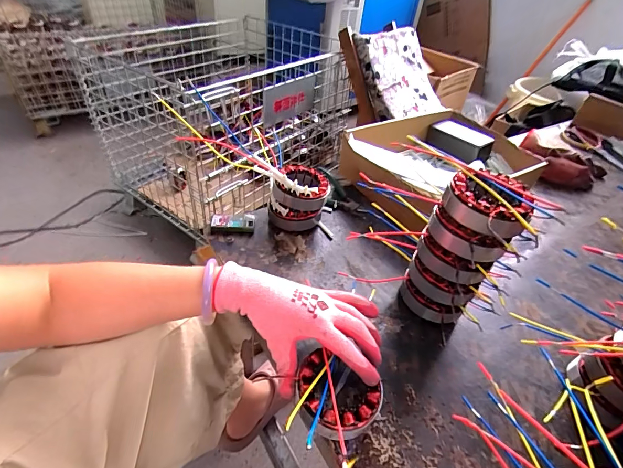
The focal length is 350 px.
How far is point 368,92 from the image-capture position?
4.210 feet

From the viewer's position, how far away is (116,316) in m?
0.34

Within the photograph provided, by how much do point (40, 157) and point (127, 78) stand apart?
0.96 metres

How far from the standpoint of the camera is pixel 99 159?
5.345ft

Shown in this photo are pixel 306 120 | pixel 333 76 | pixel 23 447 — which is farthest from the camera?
pixel 306 120

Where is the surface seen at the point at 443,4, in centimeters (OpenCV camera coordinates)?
(72.7, -125.6, 190.5)

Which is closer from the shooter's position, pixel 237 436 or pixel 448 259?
pixel 448 259

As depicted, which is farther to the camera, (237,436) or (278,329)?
(237,436)

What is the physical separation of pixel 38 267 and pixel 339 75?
116.0 centimetres

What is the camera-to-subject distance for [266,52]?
5.384 feet

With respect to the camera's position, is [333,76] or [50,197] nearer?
[333,76]

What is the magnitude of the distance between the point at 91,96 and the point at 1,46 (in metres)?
1.03

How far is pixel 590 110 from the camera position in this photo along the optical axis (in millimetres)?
967

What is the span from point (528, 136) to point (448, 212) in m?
0.60

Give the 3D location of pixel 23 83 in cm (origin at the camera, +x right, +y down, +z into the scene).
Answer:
(-136.4, -71.1, 164.3)

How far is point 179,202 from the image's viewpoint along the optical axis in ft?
4.06

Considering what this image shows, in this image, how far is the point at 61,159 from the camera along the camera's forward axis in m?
1.70

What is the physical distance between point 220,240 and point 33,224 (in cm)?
129.5

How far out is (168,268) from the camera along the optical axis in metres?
0.37

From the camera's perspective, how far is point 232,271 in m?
0.36

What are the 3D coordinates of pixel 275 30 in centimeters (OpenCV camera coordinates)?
(-16.2, -90.5, 154.5)

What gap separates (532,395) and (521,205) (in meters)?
0.23

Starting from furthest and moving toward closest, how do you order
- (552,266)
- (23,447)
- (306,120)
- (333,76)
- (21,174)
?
(21,174) > (306,120) > (333,76) > (552,266) > (23,447)
